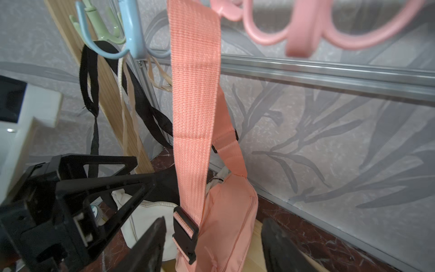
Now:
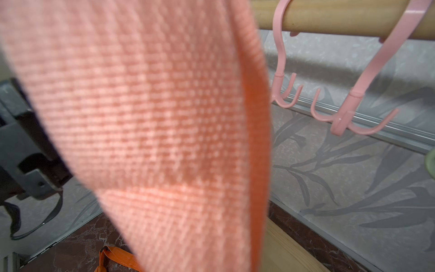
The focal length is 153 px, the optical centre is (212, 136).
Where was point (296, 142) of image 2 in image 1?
[271, 120]
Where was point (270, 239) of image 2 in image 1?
[256, 241]
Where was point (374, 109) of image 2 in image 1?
[361, 55]
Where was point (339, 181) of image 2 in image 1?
[327, 159]
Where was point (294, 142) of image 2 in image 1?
[269, 120]
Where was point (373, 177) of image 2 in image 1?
[367, 148]
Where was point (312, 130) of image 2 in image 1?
[288, 100]
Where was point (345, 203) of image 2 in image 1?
[338, 184]
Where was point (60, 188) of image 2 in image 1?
moved
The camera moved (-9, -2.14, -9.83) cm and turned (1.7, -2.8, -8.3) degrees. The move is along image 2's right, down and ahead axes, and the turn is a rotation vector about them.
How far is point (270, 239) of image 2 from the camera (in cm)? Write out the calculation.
Same point in image 1: (256, 241)
Lens distortion: small, but non-square pixels can throw off triangulation
Estimated depth ~ 49.6 cm
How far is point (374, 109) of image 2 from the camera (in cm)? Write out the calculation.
Same point in image 1: (361, 55)
Lens distortion: small, but non-square pixels can throw off triangulation
Estimated depth ~ 33.3 cm
